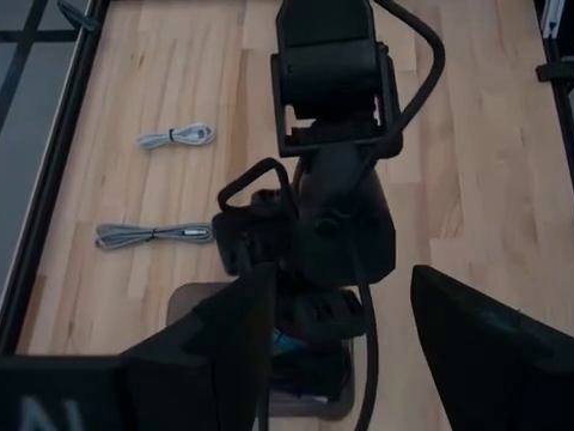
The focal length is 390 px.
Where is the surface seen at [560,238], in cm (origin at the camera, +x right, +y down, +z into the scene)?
(35.1, 3.0, 46.8)

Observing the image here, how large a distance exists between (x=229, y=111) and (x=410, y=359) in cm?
43.0

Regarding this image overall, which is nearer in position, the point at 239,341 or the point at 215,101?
the point at 239,341

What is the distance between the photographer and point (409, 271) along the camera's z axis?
48.2cm

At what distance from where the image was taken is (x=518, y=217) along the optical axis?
0.485 m

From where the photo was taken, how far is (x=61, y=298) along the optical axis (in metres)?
0.530

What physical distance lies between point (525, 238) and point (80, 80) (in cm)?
70.2

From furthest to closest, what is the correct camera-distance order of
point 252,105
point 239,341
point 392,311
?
point 252,105, point 392,311, point 239,341

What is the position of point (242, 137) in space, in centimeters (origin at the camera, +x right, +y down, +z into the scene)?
(-6.5, -11.5, 57.8)

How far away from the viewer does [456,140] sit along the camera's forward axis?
533 mm

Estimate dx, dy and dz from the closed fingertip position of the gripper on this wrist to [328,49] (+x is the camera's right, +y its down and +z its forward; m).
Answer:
(0.008, -0.125, 0.135)

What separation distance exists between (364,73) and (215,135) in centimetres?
37.5

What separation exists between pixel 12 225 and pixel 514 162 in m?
1.690

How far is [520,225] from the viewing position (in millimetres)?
481

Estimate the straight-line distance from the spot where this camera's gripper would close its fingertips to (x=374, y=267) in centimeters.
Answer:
13.4

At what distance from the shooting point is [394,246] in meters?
0.231

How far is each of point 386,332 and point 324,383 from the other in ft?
0.319

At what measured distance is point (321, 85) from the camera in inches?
9.74

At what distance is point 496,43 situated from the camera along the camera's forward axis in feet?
1.901

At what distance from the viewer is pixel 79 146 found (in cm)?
60.9

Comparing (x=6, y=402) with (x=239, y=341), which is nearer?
(x=6, y=402)

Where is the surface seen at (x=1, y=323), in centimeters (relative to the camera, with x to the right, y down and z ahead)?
(-36.3, 13.8, 51.6)

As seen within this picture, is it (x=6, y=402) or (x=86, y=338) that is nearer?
(x=6, y=402)

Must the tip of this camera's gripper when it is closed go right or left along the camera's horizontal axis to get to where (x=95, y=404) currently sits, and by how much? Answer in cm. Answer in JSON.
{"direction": "left", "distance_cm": 3.5}

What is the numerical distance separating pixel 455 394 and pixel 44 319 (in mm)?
574

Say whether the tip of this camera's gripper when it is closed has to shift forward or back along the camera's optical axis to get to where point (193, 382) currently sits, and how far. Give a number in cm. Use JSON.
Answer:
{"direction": "back", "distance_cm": 5.6}

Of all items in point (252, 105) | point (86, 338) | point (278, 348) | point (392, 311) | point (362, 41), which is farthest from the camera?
point (252, 105)
